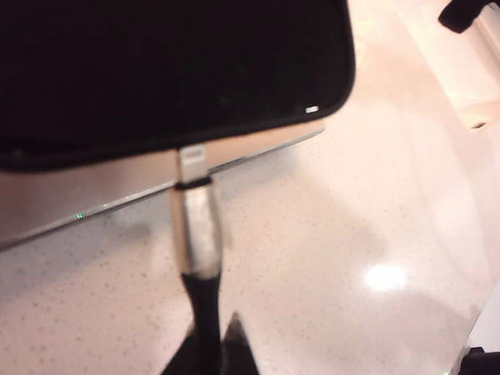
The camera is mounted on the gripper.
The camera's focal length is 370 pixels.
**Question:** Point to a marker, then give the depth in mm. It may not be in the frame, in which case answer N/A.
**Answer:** N/A

